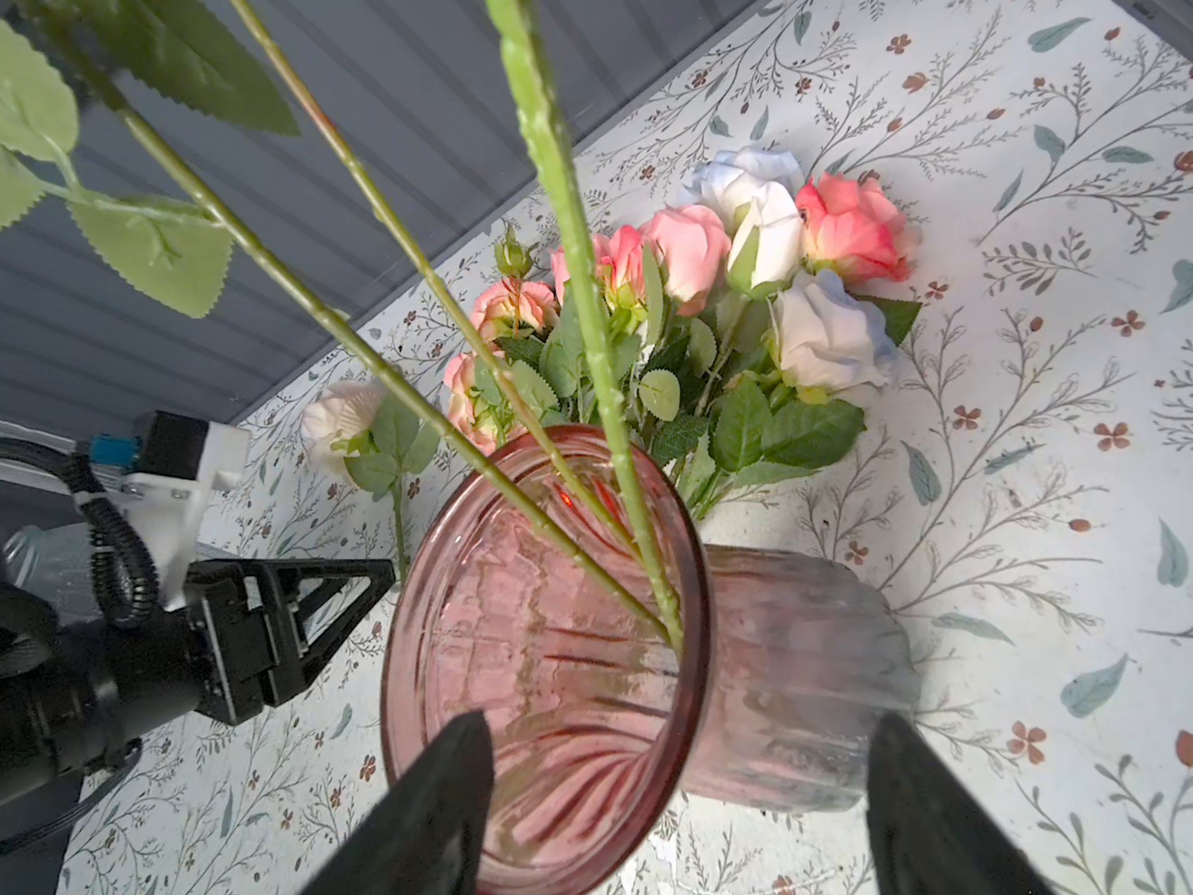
If someone dragged the pink vase to the white rose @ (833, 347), would that drag bring the object closer to the camera or farther from it? Answer: farther
Fingers open to 4 centimetres. Is the white rose too wide for them? Answer: Yes.
In the picture, does the path from the white rose to the pink vase go down or up? Answer: down
left or right: which way must the white rose shift to be centred horizontally in the frame? Answer: left
